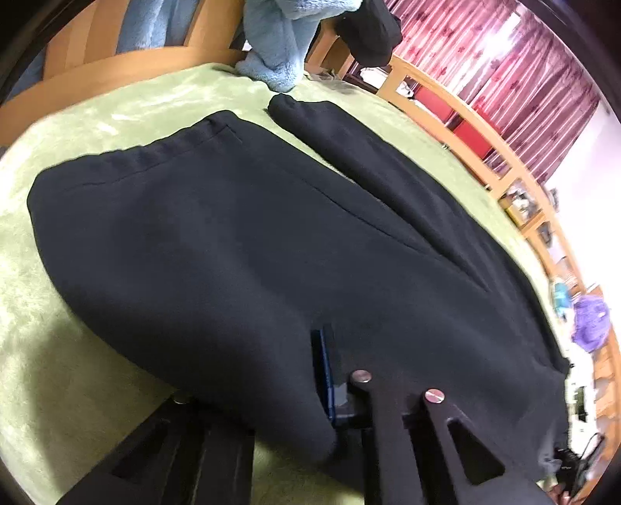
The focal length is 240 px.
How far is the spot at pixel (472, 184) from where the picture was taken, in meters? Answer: 0.677 m from the camera.
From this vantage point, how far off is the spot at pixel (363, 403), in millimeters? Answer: It's 72 mm away.
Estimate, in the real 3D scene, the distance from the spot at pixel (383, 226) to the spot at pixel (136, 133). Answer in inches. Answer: Around 9.4 in.
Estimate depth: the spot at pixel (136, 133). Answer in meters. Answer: About 0.137 m from the camera.
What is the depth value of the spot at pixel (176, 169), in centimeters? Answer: About 13.6 cm.
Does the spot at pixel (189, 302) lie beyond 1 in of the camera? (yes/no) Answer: Yes.
